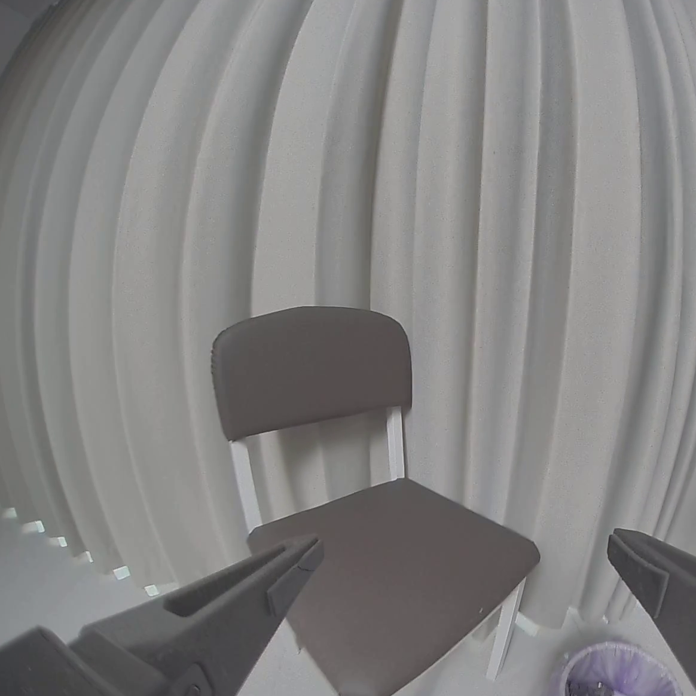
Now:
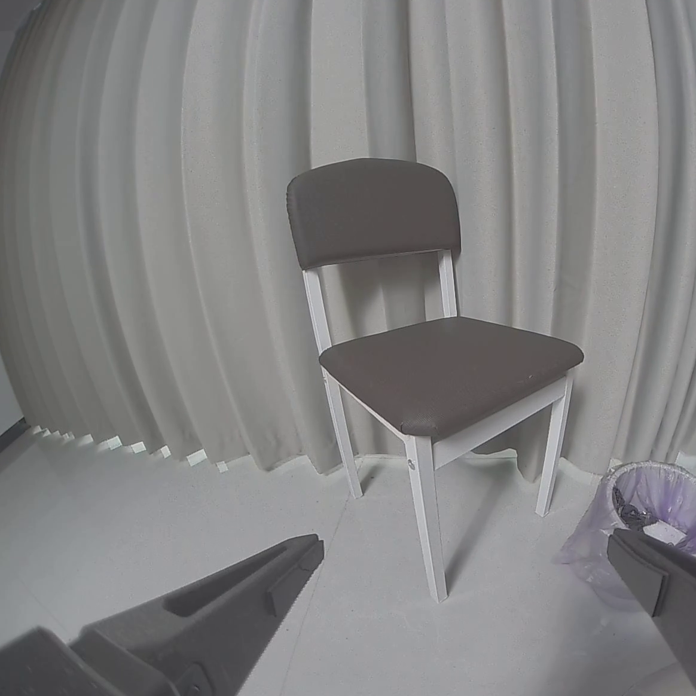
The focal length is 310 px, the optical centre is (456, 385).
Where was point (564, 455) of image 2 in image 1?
[520, 610]
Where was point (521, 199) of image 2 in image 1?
[481, 365]
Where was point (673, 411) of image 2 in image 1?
hidden
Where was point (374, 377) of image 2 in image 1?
[306, 602]
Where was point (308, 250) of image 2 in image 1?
[233, 422]
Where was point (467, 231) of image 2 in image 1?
[419, 390]
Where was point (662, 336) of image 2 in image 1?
[622, 501]
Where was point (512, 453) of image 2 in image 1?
hidden
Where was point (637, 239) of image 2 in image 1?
[603, 411]
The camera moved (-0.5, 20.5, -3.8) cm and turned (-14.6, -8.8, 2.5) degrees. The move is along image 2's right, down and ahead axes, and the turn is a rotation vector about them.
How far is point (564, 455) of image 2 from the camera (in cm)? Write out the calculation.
Match in image 1: (520, 610)
Lens distortion: too large to triangulate
Estimated depth ≈ 88.6 cm
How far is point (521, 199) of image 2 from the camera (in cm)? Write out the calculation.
Match in image 1: (481, 365)
Lens distortion: too large to triangulate
Estimated depth ≈ 59.1 cm
